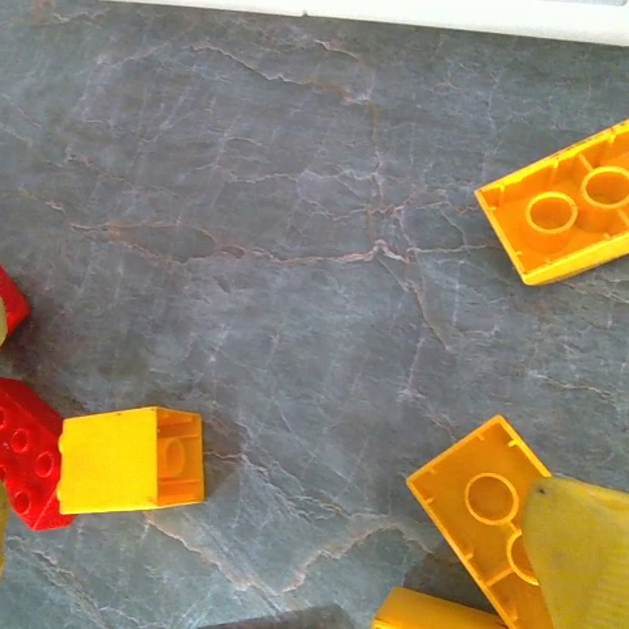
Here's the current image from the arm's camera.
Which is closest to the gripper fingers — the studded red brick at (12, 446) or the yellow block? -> the yellow block
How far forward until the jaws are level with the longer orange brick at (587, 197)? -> 3 inches
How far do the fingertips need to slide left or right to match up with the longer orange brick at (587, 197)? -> right 4 inches
